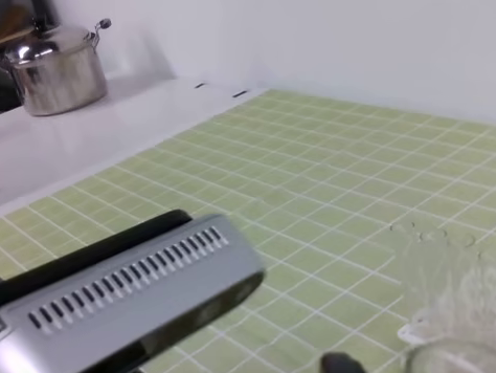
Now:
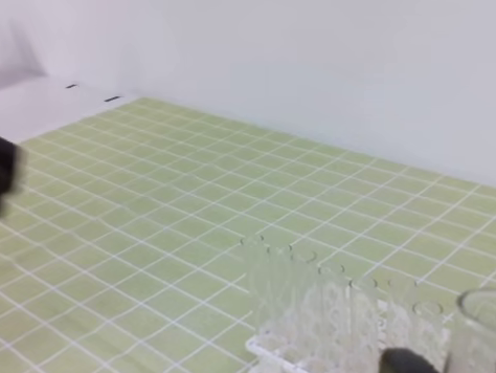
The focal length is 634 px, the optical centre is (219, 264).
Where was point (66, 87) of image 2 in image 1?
[195, 87]
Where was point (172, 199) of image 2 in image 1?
[306, 189]
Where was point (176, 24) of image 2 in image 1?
[302, 13]
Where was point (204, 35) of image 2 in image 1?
[331, 20]
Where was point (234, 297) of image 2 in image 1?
[378, 285]
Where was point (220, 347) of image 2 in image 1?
[366, 336]
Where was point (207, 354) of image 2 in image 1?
[354, 344]
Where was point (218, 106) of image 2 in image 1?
[347, 91]
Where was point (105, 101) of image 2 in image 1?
[233, 96]
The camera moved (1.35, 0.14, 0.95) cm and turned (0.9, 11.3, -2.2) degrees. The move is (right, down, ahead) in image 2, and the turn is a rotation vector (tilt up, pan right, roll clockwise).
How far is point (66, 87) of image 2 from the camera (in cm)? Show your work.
In image 1: (195, 87)
Lens distortion: small
Without the rotation = (195, 87) rotated by (-0.9, -11.3, 2.2) degrees = (74, 90)
Shift in x = 74 - 66 = 8 px, too small to triangulate
Estimated depth ≈ 126.4 cm
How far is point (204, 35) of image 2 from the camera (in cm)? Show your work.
In image 1: (331, 20)
Lens distortion: small
Without the rotation = (331, 20) rotated by (-0.9, -11.3, 2.2) degrees = (213, 37)
Shift in x = 213 - 204 = 9 px, too small to triangulate
Estimated depth ≈ 98.4 cm
